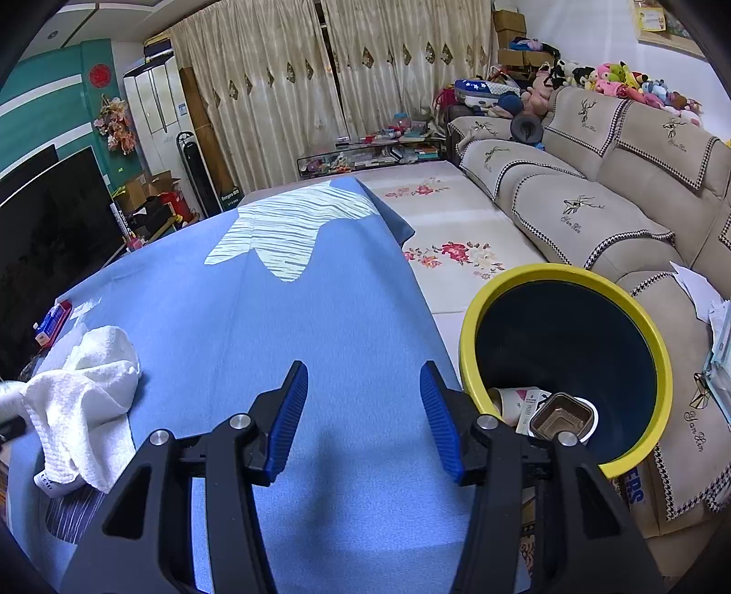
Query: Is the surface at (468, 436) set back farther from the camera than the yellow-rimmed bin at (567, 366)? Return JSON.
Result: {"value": false}
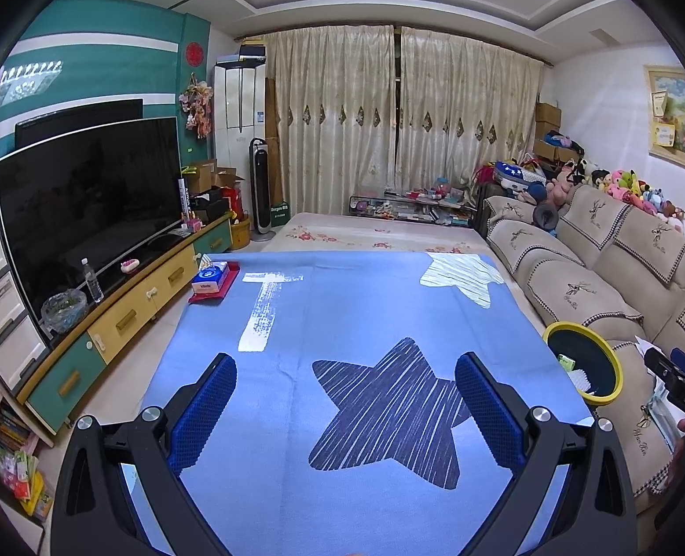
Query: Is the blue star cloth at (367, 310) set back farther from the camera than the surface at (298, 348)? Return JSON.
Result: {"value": true}
